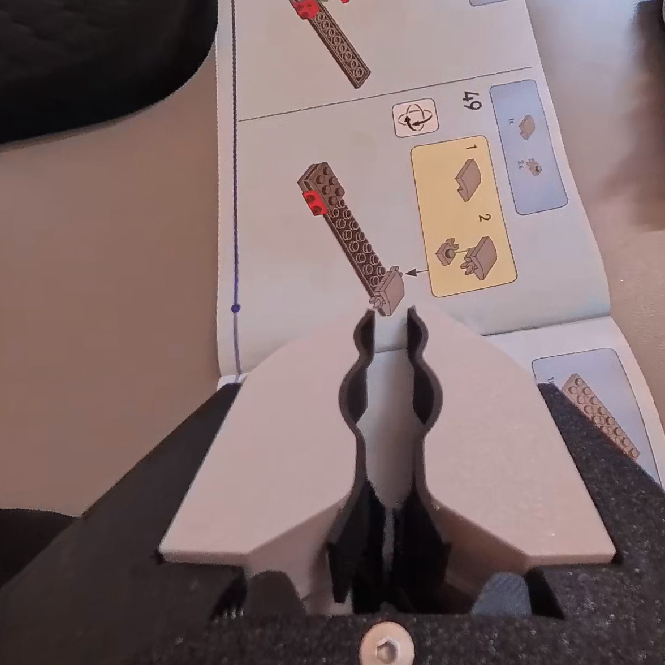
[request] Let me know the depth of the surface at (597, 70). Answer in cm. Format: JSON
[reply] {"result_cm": 15.6}
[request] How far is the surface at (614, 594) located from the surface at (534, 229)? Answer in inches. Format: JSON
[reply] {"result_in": 4.6}
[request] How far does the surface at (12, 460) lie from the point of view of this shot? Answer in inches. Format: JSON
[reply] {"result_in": 6.6}
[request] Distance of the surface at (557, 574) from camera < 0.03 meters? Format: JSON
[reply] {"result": false}
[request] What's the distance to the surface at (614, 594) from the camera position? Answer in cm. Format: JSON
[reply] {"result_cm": 5.4}
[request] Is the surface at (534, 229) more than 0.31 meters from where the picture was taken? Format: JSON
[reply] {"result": false}
